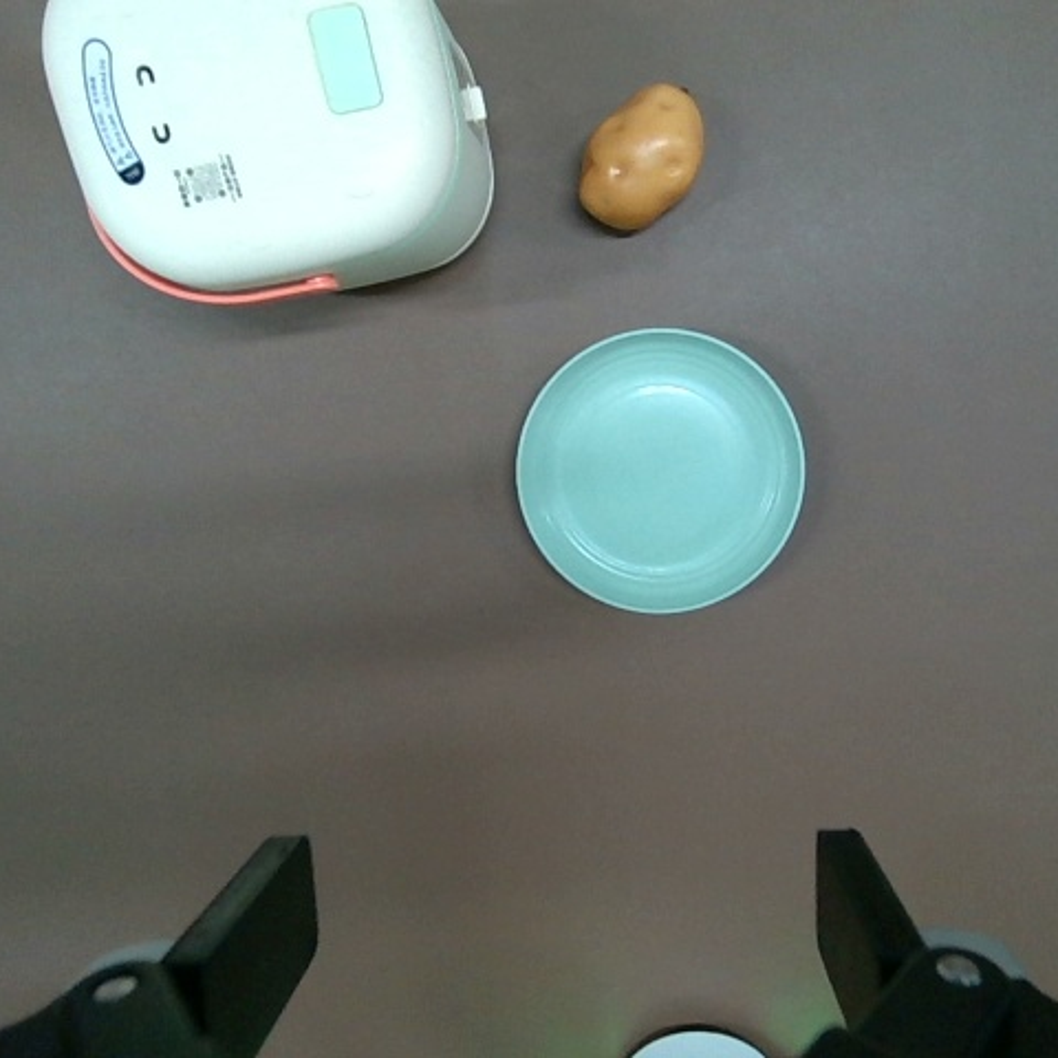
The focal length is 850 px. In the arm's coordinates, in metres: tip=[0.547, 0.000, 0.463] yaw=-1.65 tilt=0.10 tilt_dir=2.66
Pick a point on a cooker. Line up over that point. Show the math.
Cooker: pixel (267, 144)
Going straight down, the gripper lands at: (642, 463)
Offset right in the image ~ -0.168 m
Offset up in the image ~ 0.178 m
Image right, in the arm's axes = (cos(yaw), sin(yaw)) = (cos(-1.65), sin(-1.65)) = (-0.079, -0.997)
Image up, in the arm's axes = (-sin(yaw), cos(yaw)) = (0.997, -0.079)
Move = offset right * image right + offset up * image up = -0.168 * (-0.079, -0.997) + 0.178 * (0.997, -0.079) = (0.191, 0.153) m
Goal = tip + move = (0.547, 0.000) + (0.191, 0.153) = (0.738, 0.153) m
Length of the move = sqrt(0.191**2 + 0.153**2) = 0.245 m
Already lined up (within 0.02 m)? 0.245 >= 0.02, so no
